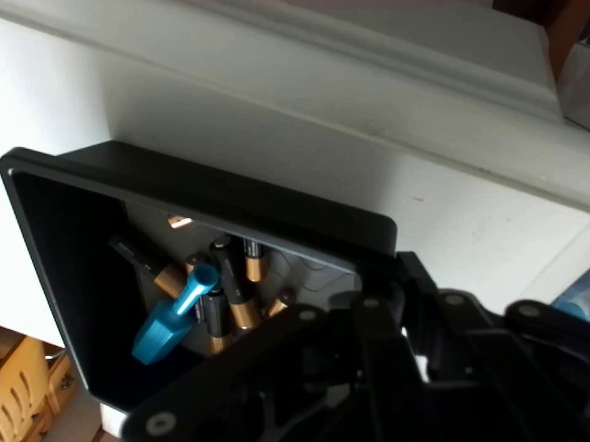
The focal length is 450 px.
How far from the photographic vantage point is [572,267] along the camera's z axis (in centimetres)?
20.4

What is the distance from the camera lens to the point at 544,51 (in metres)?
0.277

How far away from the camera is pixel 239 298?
0.253 meters

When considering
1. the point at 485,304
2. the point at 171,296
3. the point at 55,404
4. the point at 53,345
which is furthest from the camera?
the point at 55,404

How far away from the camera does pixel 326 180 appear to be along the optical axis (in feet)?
0.675

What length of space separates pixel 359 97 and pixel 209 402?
131mm

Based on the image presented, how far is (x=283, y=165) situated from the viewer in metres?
0.208

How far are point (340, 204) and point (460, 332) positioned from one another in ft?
0.357

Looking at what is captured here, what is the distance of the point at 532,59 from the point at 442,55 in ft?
0.223

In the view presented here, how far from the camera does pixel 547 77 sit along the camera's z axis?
0.787 ft

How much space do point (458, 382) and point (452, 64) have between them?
171 millimetres

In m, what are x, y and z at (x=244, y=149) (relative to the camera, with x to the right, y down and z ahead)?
(-0.023, -0.033, 0.207)

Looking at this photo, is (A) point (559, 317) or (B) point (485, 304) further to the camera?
(B) point (485, 304)

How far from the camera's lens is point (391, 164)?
0.190 metres

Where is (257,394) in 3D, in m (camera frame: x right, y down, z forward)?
(-0.008, 0.038, 0.097)

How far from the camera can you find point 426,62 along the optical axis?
0.702 ft

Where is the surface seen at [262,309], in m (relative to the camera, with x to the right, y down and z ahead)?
(-0.019, 0.054, 0.274)

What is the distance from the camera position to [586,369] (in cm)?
10.2

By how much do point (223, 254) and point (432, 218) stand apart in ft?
0.355

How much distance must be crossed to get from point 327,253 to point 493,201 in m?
0.080

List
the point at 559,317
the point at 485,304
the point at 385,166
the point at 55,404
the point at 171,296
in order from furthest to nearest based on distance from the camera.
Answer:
the point at 55,404 → the point at 171,296 → the point at 485,304 → the point at 385,166 → the point at 559,317

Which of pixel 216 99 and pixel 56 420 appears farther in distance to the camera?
pixel 56 420

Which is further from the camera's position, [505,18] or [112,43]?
[505,18]
